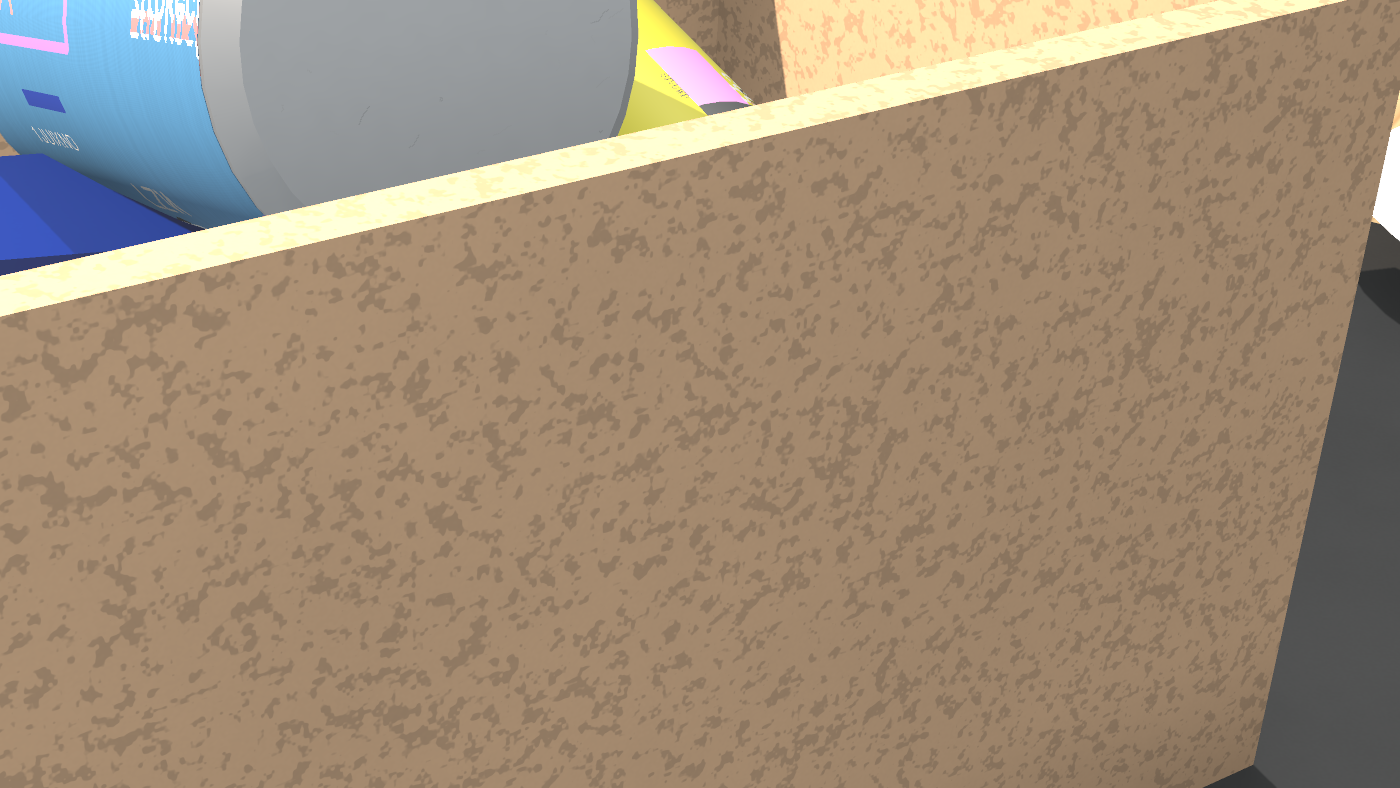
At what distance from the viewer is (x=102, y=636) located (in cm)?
31.7

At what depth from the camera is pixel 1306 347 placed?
1.456ft

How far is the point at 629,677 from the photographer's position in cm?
37.9

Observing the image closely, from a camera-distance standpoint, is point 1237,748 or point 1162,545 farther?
point 1237,748

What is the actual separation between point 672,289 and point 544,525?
0.039 meters

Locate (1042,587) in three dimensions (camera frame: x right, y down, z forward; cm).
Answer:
(6.1, 3.4, 43.1)

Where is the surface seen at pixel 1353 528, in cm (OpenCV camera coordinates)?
(15.6, 3.2, 58.0)

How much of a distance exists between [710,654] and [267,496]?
9.2 centimetres

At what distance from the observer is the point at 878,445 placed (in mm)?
388

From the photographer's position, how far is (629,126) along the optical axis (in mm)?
442

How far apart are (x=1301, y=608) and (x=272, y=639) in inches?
11.47

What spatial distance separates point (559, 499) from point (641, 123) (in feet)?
0.359

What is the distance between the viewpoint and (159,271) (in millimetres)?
299

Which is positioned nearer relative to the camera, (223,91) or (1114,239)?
(223,91)

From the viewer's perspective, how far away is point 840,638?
40.5cm

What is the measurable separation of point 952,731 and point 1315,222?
111 millimetres

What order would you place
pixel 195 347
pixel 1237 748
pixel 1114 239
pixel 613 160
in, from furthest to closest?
pixel 1237 748
pixel 1114 239
pixel 613 160
pixel 195 347

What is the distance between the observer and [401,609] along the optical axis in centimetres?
34.5

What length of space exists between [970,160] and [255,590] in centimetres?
12.6

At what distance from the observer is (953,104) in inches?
14.29

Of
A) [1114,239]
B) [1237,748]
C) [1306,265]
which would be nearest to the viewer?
[1114,239]

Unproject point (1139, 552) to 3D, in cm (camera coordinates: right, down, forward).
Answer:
(8.0, 2.9, 44.3)

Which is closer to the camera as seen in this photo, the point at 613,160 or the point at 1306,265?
the point at 613,160
